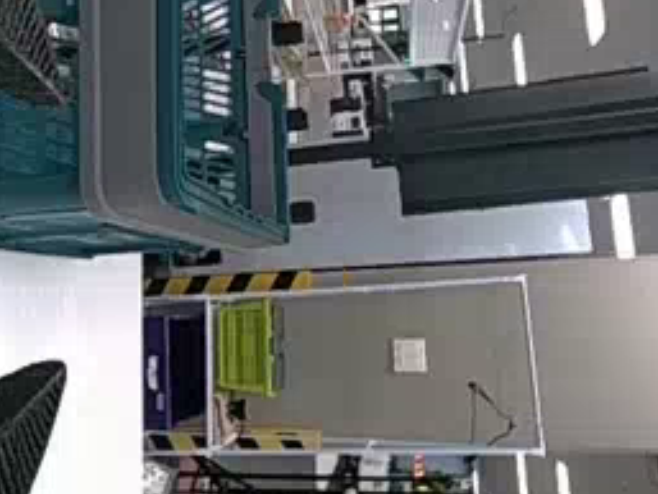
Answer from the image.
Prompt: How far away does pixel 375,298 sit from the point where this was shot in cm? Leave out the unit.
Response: 229

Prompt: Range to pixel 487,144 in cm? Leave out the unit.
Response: 152

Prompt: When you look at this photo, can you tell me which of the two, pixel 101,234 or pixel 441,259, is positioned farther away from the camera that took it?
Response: pixel 441,259

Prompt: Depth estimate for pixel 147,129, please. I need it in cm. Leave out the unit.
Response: 28

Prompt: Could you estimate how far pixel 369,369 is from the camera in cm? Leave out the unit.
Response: 226

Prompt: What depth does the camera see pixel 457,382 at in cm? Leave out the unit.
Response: 221

